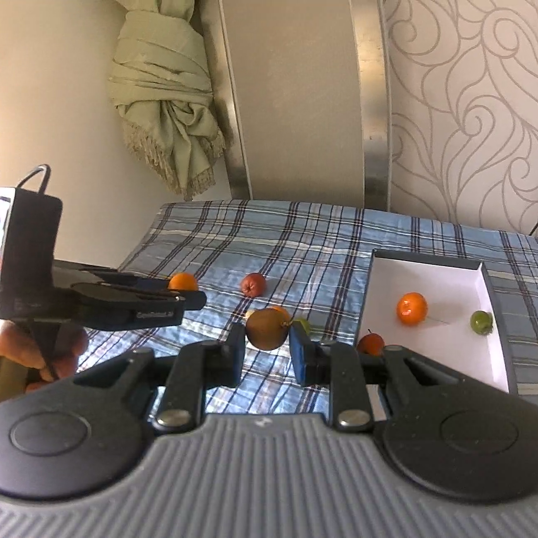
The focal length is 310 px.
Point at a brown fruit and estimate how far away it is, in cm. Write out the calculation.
Pixel: (266, 329)
Endpoints: (265, 308), (274, 349)
Apparent span = √((274 - 265)² + (349 - 308)²) = 42 px
Actual span ≈ 1.9 cm
Depth = focal length · actual span / apparent span = 310 · 1.9 / 42 = 14.0 cm
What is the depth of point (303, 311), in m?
0.395
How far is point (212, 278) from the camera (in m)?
0.485
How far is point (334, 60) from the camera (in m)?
0.511
